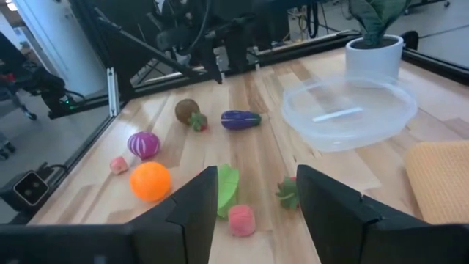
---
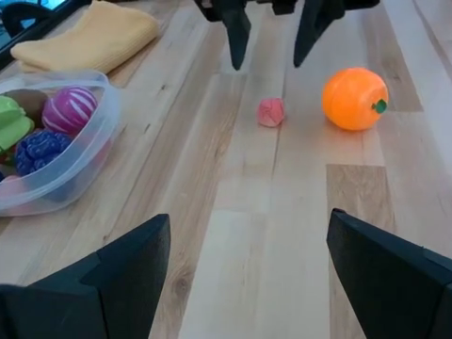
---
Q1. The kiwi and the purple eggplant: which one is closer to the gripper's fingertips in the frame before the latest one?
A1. the purple eggplant

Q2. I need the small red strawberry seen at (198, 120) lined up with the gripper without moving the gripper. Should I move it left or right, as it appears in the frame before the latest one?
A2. right

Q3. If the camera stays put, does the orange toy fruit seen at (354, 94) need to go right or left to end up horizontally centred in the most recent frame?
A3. left

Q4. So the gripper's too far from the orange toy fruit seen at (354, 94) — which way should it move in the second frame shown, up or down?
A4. up

